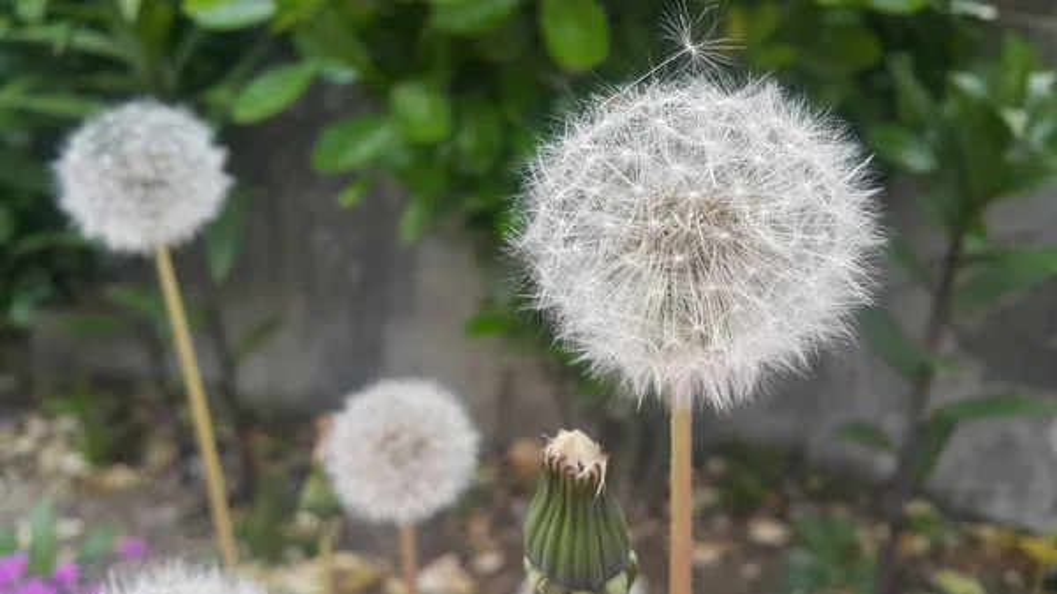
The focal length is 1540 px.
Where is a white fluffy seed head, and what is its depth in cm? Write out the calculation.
Position in the image: (696, 237)
Endpoints: (513, 244), (879, 230)
Span in the image = sqrt((879 - 513)**2 + (244 - 230)**2) = 366 px
True span ~ 5.7 cm
Depth = focal length * true span / span in the image = 1540 * 5.7 / 366 = 24.0 cm
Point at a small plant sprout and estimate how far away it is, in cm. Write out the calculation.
Position in the image: (154, 214)
Endpoints: (125, 104), (235, 563)
Span in the image = sqrt((235 - 125)**2 + (563 - 104)**2) = 472 px
True span ~ 10.7 cm
Depth = focal length * true span / span in the image = 1540 * 10.7 / 472 = 34.9 cm
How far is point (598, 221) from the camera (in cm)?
24.2
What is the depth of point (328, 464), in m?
0.349
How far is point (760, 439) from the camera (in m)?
0.505
